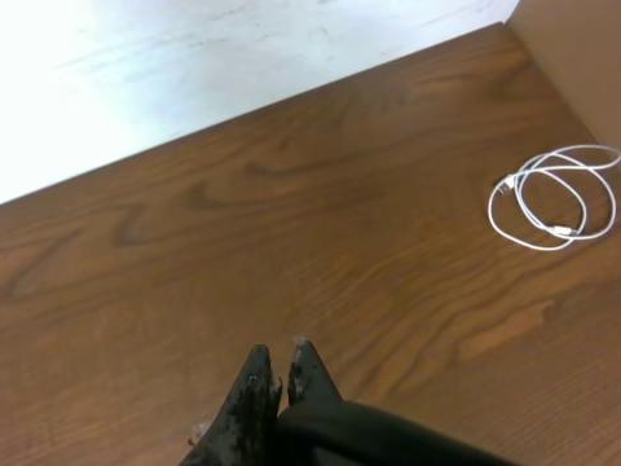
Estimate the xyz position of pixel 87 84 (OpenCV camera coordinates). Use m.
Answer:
(-0.203, -0.135, 0.363)

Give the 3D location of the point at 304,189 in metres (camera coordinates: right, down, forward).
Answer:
(-0.008, -0.050, 0.485)

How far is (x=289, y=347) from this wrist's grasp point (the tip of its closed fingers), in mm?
341

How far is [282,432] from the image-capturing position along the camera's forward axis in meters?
0.062

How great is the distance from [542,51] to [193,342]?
21.78 inches

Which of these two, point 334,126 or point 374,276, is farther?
point 334,126

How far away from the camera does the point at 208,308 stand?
0.432m

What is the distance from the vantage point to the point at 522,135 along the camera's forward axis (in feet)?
1.737

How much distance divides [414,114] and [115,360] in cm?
44.2

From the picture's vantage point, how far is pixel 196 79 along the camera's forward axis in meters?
0.422

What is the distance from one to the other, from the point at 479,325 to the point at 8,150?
19.94 inches

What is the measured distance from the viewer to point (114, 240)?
448mm

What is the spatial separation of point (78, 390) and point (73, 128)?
26.2 cm

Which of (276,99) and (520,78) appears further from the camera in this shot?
(520,78)

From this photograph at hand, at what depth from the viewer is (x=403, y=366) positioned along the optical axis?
429 mm

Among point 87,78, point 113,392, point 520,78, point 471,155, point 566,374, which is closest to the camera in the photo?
point 87,78

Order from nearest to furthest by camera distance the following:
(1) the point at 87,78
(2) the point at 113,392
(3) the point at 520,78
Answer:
(1) the point at 87,78
(2) the point at 113,392
(3) the point at 520,78

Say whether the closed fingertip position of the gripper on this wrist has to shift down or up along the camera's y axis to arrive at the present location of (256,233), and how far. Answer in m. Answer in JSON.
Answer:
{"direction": "up", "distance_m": 0.034}

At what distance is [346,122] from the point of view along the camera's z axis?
20.41 inches

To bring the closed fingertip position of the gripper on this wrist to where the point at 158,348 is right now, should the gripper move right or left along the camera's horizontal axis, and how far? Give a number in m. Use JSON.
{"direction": "left", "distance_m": 0.146}

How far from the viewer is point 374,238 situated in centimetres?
47.1

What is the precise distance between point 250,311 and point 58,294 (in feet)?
0.676

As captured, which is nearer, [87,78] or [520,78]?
[87,78]

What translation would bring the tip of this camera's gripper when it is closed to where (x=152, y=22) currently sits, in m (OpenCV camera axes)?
(-0.124, -0.211, 0.244)

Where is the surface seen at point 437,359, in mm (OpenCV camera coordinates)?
(126, 126, 434)

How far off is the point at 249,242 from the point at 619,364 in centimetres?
39.3

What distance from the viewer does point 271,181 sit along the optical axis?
485mm
